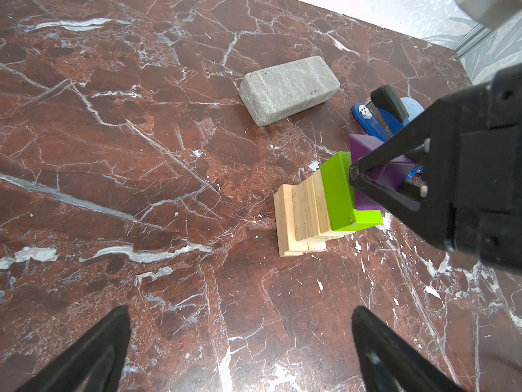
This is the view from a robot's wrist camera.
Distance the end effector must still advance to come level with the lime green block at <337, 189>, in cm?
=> Approx. 11.2 cm
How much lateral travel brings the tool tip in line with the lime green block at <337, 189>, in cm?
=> 8.5 cm right
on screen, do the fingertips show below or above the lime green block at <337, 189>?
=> Below
